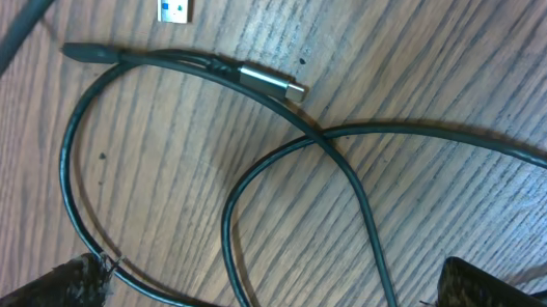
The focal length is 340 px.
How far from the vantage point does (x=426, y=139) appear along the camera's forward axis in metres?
0.139

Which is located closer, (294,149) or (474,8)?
(474,8)

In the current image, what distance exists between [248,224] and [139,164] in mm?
65

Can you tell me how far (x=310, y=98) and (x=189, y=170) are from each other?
7.1 cm

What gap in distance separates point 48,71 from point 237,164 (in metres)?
0.109

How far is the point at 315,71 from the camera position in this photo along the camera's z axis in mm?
142

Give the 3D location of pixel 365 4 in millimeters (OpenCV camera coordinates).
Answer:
(36, -58, 130)

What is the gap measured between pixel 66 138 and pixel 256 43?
0.372 feet

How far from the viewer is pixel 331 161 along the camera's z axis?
5.95 inches

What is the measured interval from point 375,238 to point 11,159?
0.205m

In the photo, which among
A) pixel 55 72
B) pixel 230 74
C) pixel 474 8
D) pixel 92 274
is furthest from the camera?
pixel 55 72

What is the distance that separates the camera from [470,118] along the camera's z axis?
13.3 cm

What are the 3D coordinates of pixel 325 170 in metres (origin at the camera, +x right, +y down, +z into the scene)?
(0.024, 0.008, 0.153)

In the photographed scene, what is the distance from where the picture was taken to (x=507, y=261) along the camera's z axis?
147 millimetres

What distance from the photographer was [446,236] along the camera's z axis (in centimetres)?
14.9

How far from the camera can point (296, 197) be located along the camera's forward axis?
160 millimetres

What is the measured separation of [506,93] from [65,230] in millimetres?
236

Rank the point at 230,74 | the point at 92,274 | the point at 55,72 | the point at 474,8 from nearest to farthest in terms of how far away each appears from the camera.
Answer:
the point at 92,274, the point at 474,8, the point at 230,74, the point at 55,72

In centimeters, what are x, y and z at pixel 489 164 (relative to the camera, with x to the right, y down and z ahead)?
(8.9, 0.4, 13.6)

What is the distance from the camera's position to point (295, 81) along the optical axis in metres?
0.145

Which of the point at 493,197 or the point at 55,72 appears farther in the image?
the point at 55,72

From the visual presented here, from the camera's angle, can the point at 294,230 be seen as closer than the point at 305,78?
No

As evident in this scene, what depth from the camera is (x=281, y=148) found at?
0.153 meters
